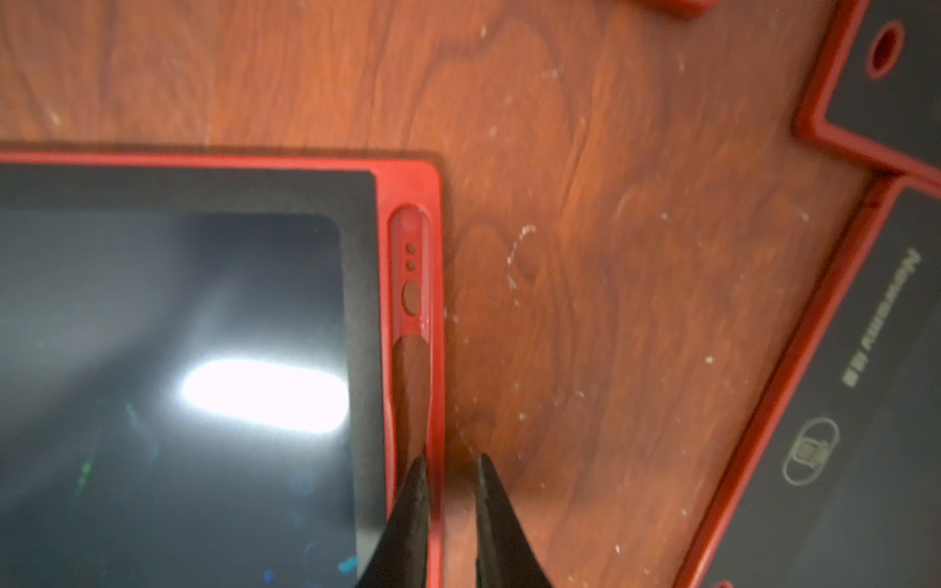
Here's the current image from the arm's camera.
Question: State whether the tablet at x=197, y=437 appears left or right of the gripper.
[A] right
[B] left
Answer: [B]

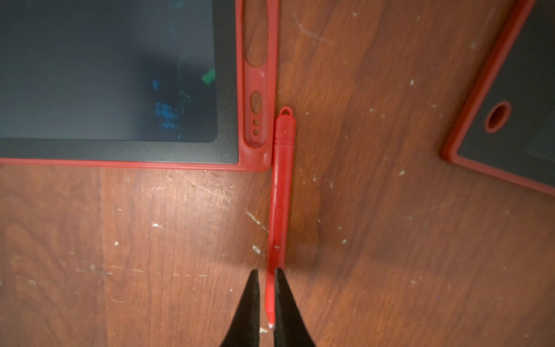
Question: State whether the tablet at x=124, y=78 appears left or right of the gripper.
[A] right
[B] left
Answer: [B]

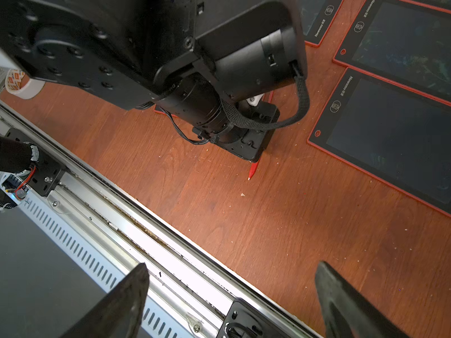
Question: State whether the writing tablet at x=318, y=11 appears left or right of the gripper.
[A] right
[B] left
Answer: [A]

